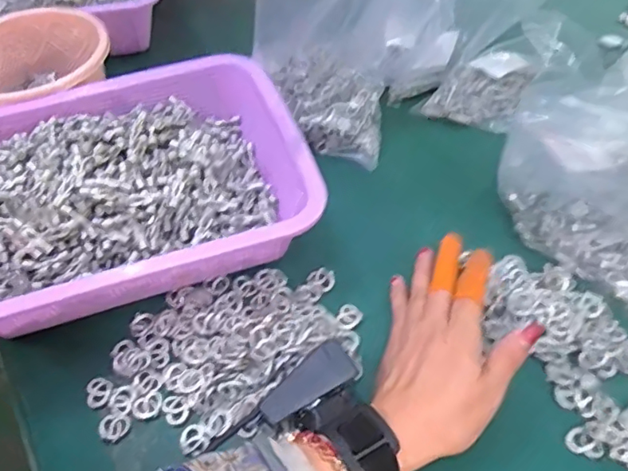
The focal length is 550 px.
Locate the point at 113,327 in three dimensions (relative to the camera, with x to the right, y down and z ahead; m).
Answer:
(-0.158, 0.073, 0.422)

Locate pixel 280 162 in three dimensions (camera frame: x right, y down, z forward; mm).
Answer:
(-29, -63, 477)

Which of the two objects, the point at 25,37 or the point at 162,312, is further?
the point at 25,37

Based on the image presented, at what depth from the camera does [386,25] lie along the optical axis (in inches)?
20.08

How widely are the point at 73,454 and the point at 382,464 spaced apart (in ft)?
0.69

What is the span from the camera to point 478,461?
1.282ft

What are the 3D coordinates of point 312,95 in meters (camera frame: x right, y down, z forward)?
(-0.002, -0.136, 0.536)

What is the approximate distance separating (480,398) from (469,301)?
0.224 ft

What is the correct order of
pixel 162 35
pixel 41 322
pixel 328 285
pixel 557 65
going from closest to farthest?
pixel 41 322 < pixel 328 285 < pixel 557 65 < pixel 162 35

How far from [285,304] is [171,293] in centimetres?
9.4

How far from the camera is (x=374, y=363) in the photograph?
1.395 feet

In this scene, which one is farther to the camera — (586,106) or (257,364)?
(586,106)

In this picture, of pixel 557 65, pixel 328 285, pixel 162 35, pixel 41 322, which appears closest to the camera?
pixel 41 322

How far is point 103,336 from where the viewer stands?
1.373 feet

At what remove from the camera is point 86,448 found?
37.2cm

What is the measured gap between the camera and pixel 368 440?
329 mm

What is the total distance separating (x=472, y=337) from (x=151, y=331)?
0.23 m

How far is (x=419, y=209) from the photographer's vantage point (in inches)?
20.43

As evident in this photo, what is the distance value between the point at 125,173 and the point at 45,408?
7.31 inches

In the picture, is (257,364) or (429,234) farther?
(429,234)

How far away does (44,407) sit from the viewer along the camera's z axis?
0.39 m

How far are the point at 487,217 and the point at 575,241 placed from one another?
0.241 ft

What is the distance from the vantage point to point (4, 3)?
1.994 feet
